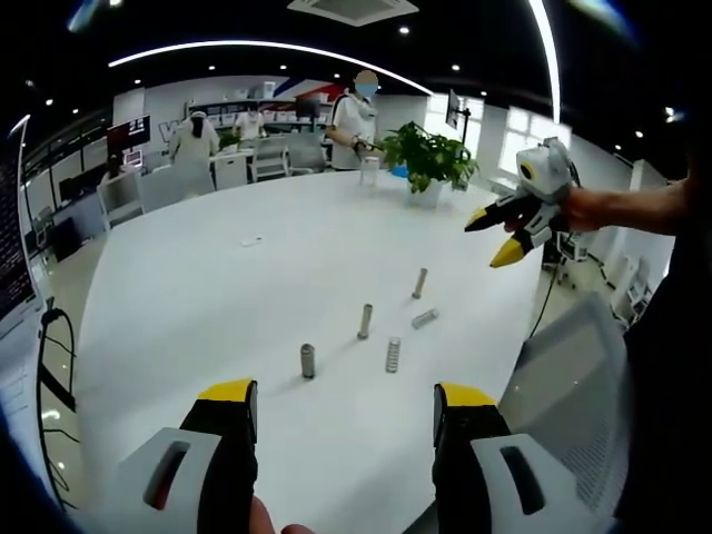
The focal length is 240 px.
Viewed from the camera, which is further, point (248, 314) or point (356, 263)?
point (356, 263)

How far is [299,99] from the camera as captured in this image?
10.323 ft

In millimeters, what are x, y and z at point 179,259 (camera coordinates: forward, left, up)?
(447, 401, 42)

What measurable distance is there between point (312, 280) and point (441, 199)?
89.1 cm

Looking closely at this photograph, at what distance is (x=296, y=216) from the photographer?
2.235 ft

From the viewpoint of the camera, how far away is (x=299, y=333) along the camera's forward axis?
324 millimetres

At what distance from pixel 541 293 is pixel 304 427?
2.71m

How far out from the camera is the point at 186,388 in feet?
0.72

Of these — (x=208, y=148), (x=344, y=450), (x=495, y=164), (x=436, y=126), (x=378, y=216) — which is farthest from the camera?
(x=436, y=126)

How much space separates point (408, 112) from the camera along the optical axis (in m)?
4.95

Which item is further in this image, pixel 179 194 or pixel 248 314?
pixel 179 194

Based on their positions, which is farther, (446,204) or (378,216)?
(446,204)

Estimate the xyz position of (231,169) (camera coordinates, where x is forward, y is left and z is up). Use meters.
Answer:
(2.404, 1.446, 1.323)

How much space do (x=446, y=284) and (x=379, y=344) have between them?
22.1cm

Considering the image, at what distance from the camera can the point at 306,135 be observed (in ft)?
7.28

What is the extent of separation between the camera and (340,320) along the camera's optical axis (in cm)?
35.3

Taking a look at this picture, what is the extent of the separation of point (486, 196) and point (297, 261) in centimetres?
153.3

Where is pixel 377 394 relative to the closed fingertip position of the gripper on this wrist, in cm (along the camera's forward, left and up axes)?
(14.0, -3.0, -8.1)

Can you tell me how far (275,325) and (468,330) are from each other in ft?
1.02

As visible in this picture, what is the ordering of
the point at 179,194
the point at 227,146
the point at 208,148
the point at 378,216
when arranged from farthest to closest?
the point at 227,146 > the point at 208,148 > the point at 179,194 > the point at 378,216

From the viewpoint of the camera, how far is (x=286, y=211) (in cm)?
71.3

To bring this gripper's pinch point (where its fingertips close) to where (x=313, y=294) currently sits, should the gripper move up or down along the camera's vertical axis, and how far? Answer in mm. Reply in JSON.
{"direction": "up", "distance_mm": 30}

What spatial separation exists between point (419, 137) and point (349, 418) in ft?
2.89

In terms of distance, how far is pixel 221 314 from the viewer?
1.094 feet

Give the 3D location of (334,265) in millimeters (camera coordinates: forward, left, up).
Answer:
(477, 32, 25)

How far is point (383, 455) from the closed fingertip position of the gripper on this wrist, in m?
0.15

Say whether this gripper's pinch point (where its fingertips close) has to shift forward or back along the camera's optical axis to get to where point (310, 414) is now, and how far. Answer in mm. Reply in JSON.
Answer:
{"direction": "forward", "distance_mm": 111}
